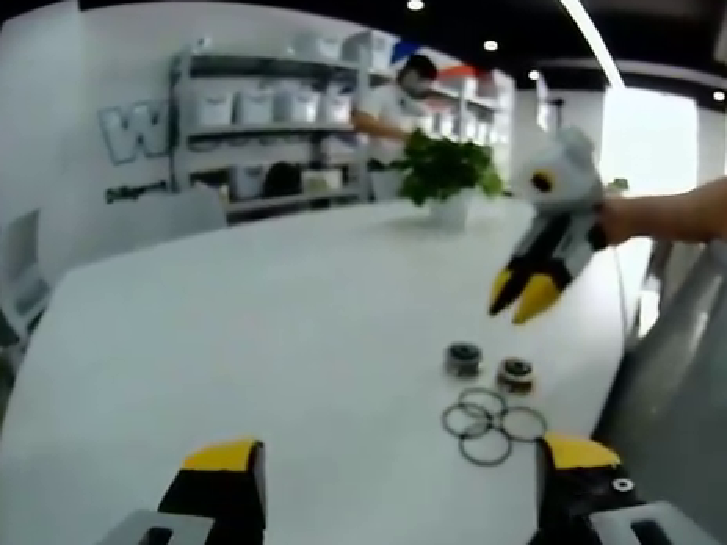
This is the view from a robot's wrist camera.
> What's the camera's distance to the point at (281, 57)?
Around 1955 millimeters.
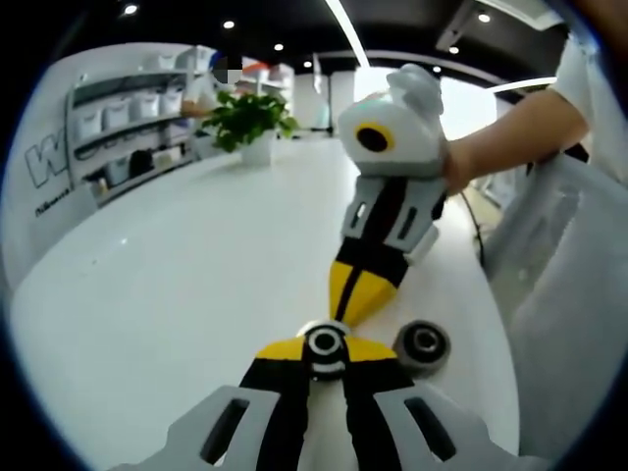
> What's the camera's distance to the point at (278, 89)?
Around 3263 millimeters.
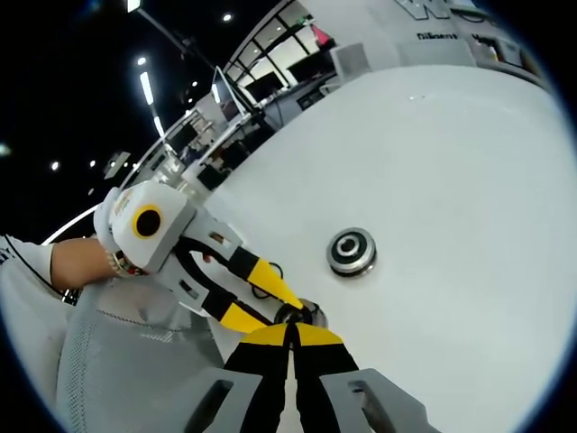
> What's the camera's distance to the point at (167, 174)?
Around 4386 millimeters.
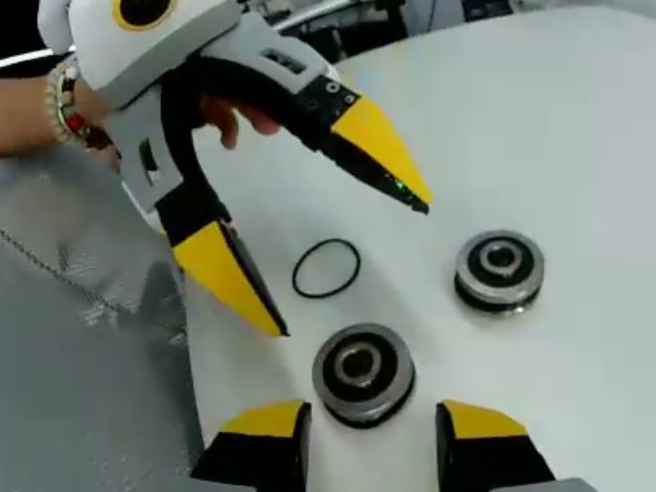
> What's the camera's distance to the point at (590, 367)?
Around 105 millimeters.
